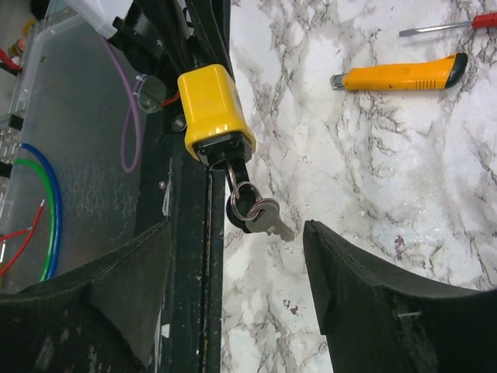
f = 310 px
[INFO] required lateral move for the key: right
[INFO] closer_to_gripper the screwdriver @ x=484, y=21 vs the orange utility knife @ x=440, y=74: orange utility knife
[INFO] the key camera range (metres): 0.167
